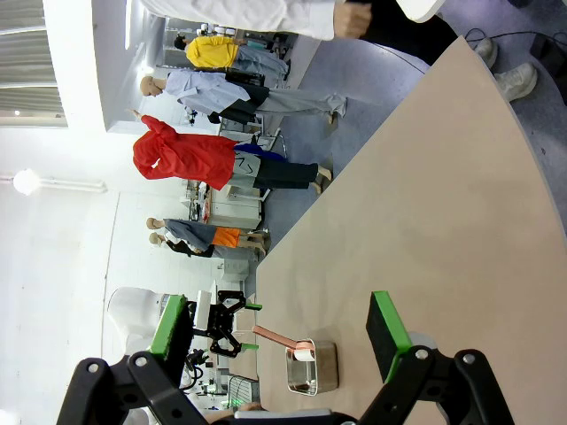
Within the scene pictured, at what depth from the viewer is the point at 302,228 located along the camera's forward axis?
91.2 cm

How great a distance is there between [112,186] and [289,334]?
15.943 ft

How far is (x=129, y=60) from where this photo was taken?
3.484 meters

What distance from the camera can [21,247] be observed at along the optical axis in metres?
3.860

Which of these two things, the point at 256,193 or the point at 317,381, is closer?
the point at 317,381

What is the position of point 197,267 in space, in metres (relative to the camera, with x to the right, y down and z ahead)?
(-1.457, 0.843, 5.136)

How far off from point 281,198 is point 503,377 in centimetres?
385.0

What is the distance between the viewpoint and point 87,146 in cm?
390.8

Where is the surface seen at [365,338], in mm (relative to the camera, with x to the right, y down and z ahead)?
(148, 225, 553)

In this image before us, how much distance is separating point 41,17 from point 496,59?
3.968 m

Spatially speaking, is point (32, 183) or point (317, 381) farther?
point (32, 183)

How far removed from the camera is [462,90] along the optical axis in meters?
0.385

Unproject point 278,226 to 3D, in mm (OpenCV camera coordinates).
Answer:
(-84, 119, 4086)

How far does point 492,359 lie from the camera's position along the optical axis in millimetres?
294

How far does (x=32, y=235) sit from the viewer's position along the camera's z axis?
399.6 cm

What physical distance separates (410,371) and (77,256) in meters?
5.361

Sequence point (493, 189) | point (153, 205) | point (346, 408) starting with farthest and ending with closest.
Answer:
point (153, 205)
point (346, 408)
point (493, 189)

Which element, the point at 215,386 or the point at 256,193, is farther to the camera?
the point at 256,193

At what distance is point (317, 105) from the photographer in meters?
2.406

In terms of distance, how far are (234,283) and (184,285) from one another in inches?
33.22

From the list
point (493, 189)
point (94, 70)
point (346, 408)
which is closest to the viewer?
point (493, 189)

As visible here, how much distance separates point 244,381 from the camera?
2150 millimetres

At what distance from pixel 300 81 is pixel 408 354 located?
12.608 feet
